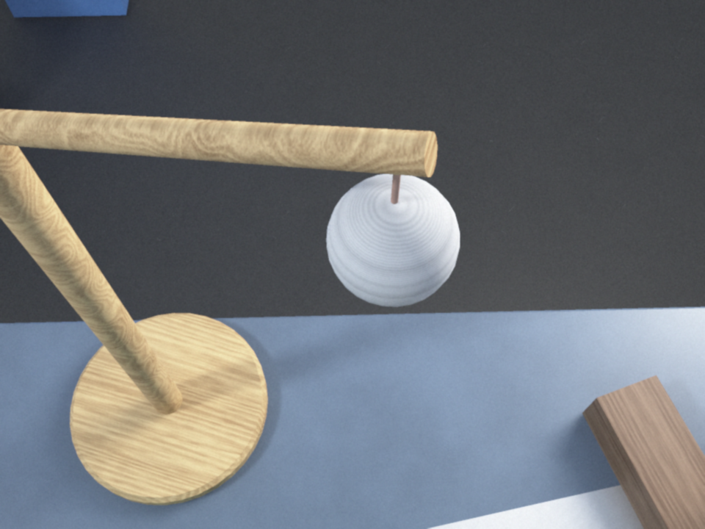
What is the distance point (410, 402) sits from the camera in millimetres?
498

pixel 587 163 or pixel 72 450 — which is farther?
pixel 587 163

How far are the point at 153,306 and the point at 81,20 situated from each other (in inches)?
32.92

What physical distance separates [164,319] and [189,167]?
3.674 feet

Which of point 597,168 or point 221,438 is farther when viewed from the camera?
point 597,168

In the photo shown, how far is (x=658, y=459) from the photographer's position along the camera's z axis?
446 mm

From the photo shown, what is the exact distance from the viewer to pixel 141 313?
141.2 centimetres

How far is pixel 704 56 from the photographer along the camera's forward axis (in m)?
1.734

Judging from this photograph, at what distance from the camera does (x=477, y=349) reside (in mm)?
517

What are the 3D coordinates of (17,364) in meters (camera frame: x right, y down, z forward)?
(-0.238, 0.071, 0.512)

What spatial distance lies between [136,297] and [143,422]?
3.265 feet

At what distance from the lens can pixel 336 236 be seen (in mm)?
205

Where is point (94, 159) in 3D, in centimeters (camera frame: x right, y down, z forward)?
(-57.1, -23.2, 158.9)

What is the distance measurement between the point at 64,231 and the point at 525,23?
1.702 metres

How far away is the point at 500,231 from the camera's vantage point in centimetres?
150.0

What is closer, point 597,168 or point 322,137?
point 322,137

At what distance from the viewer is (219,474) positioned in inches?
18.15
